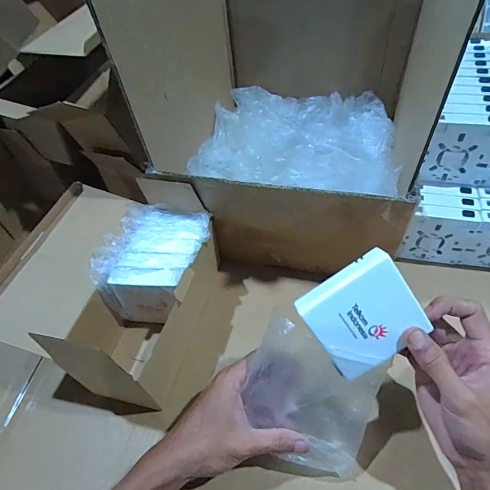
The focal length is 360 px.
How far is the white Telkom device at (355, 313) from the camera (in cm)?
30.4
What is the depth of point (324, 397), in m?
0.315
